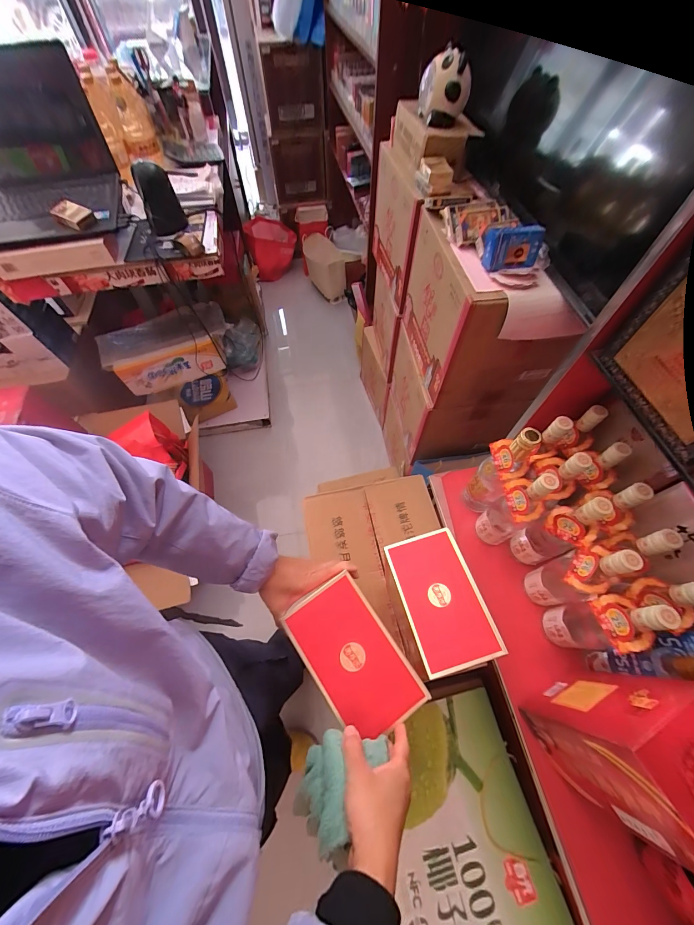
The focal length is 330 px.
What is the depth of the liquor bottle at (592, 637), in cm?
52.2
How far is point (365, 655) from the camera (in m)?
0.409
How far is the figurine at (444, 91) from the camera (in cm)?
73.3
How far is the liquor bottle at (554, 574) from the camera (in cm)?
55.4
